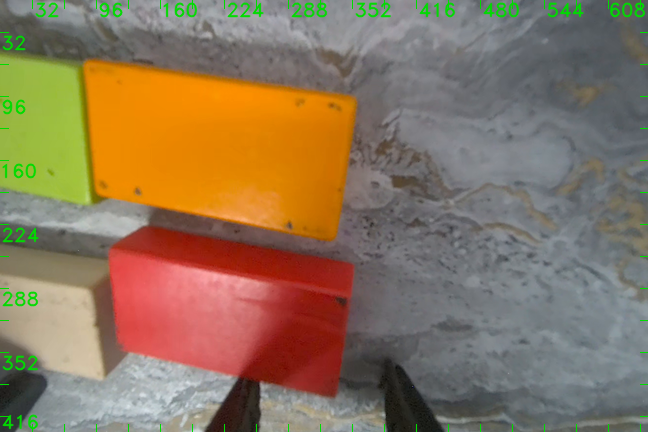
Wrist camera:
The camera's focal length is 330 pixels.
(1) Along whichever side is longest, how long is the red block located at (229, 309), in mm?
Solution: 60 millimeters
